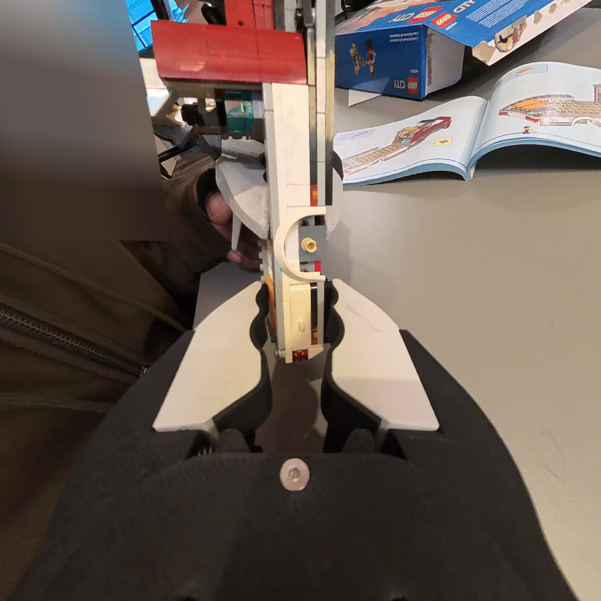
From the viewpoint of this shot, is the brick-built toy vehicle at <294, 182> under 60 mm away? (yes/no)
=> no
Tell me the distance between the camera and the bench at <455, 292>. Answer in a sentence.
=> By my estimate, the bench at <455, 292> is 180 mm from the camera.
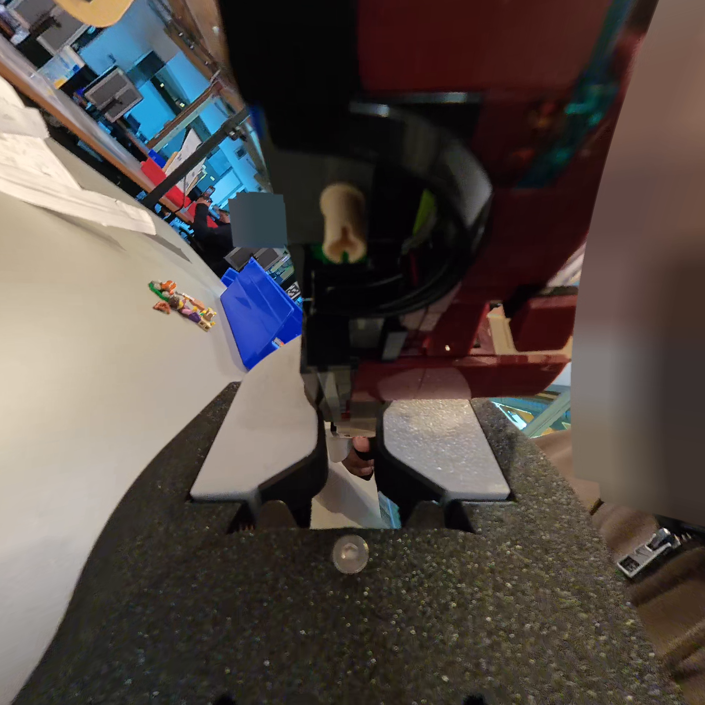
From the viewpoint of this shot, is the grey desk at <76, 381> under 86 mm away? (yes/no)
=> no
Tell me the distance between the camera and the tan peg at <343, 225>. Answer in a sentence.
=> By my estimate, the tan peg at <343, 225> is 50 mm from the camera.
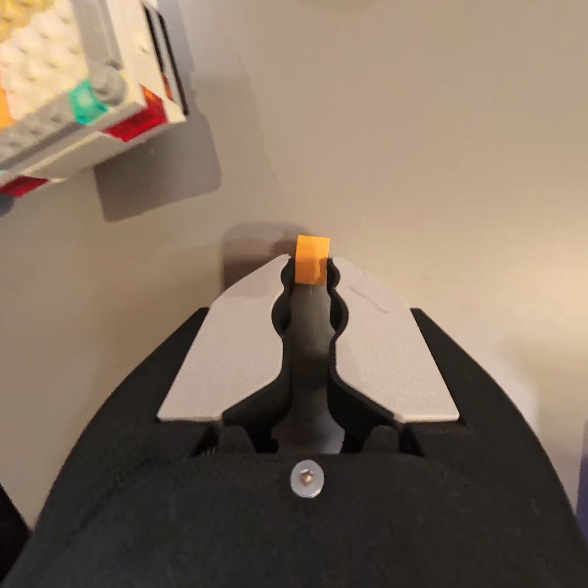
From the viewpoint of this shot, is the spot at pixel <301, 434> under 90 mm away? (yes/no)
=> no
Tell me the distance between the camera and the small orange tile at <311, 257>. Answer in a sentence.
=> By my estimate, the small orange tile at <311, 257> is 143 mm from the camera.
